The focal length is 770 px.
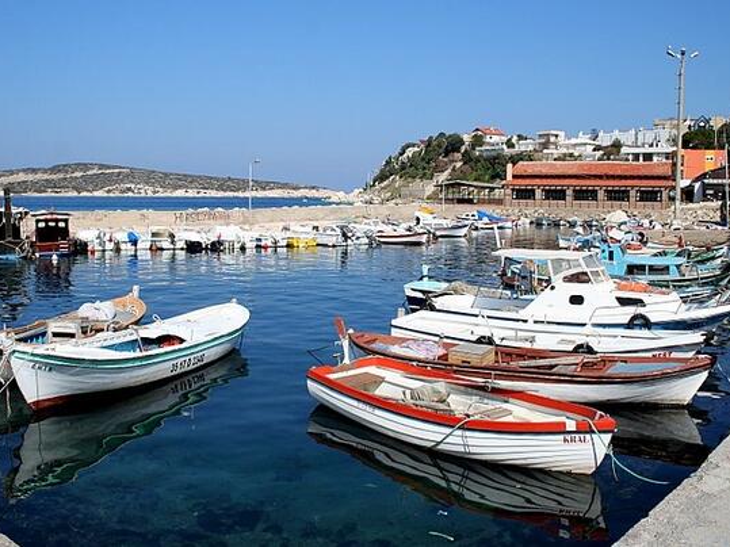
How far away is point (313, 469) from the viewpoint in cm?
1277

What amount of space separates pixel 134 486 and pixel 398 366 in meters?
5.74

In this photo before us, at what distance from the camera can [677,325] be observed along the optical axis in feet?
67.8

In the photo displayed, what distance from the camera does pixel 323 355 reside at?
825 inches

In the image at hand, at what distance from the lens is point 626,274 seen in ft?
101

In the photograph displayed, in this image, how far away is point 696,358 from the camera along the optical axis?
1508 centimetres

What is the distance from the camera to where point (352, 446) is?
1380cm

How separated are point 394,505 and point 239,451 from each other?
3.55 m

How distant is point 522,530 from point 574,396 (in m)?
4.85

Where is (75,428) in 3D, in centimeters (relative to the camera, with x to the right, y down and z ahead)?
(-558, 299, 1478)

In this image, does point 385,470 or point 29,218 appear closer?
point 385,470

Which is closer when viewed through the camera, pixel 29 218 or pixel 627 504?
pixel 627 504

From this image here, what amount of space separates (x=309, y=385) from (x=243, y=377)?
418cm

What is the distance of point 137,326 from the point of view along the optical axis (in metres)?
18.7

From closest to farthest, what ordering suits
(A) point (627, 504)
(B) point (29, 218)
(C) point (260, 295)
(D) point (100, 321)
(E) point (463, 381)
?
(A) point (627, 504), (E) point (463, 381), (D) point (100, 321), (C) point (260, 295), (B) point (29, 218)

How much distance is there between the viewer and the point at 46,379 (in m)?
15.0

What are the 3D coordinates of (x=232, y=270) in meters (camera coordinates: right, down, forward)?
(-7.29, -0.18, 42.28)

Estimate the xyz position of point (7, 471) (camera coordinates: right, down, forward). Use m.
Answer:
(-5.90, 3.27, 12.64)

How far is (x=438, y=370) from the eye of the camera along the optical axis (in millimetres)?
15444

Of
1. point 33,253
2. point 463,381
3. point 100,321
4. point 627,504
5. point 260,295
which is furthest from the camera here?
point 33,253

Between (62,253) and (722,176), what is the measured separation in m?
64.5

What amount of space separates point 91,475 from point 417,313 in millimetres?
10286
